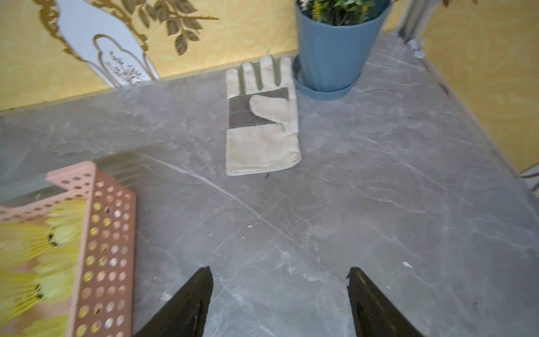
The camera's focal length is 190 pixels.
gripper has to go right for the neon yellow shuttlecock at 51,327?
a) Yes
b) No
b)
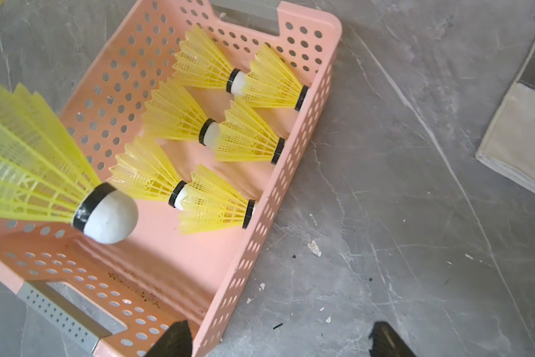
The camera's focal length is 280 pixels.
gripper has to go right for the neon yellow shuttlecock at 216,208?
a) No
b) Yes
a)
